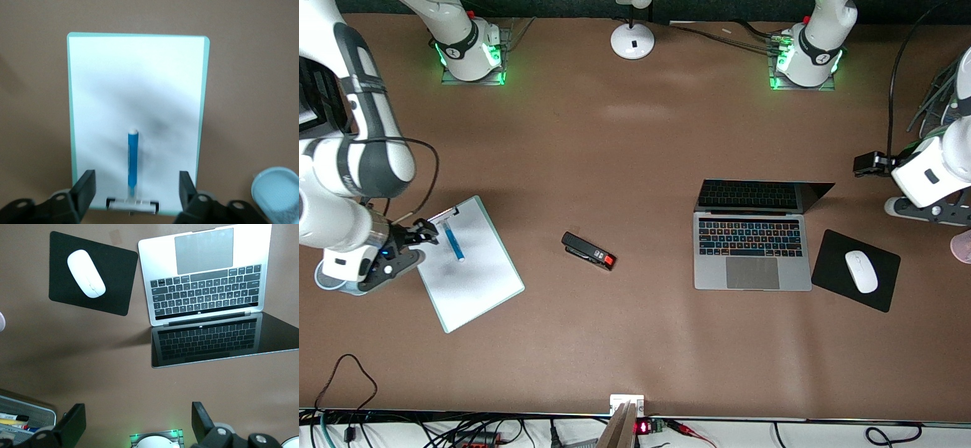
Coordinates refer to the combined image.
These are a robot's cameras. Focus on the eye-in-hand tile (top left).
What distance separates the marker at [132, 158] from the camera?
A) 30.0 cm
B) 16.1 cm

A) 30.0 cm

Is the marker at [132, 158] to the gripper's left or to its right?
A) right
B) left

B) left

